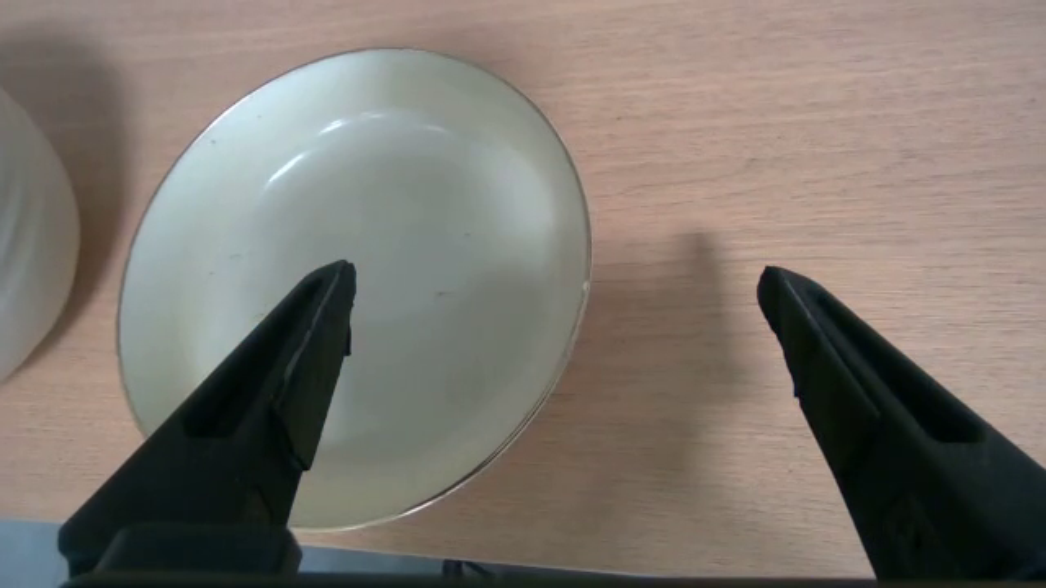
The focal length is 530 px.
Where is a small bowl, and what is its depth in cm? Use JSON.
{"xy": [386, 164], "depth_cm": 18.5}
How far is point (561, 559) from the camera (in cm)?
14.4
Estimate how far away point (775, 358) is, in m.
0.154
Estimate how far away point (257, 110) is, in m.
0.179
